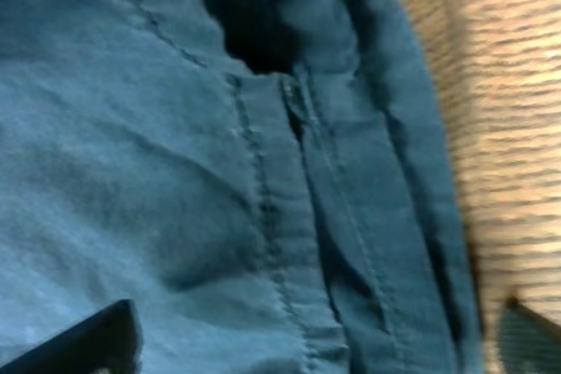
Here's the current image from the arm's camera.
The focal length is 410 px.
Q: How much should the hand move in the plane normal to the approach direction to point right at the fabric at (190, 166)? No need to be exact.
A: 36 mm to the left and 29 mm up
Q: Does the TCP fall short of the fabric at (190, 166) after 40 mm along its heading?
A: no
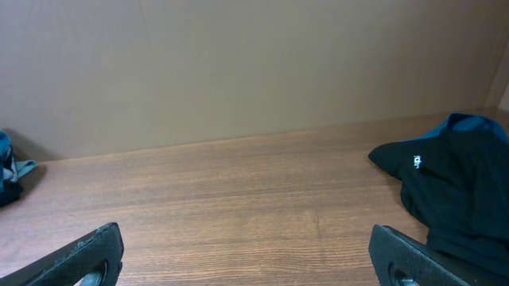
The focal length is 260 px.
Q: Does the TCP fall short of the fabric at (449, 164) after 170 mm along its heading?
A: yes
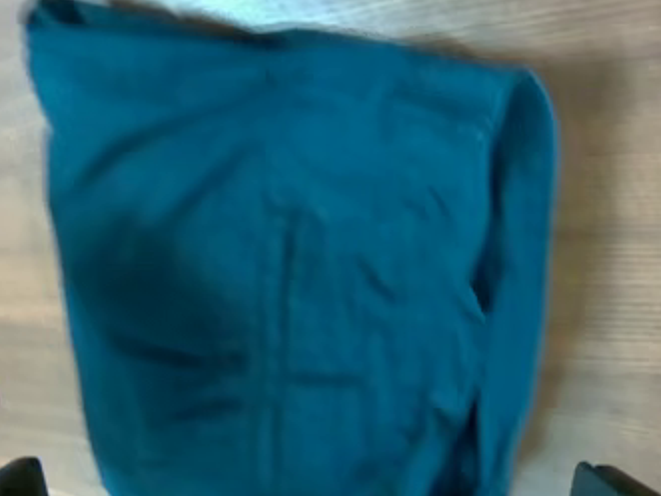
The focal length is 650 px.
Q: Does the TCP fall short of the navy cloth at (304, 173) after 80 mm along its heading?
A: yes
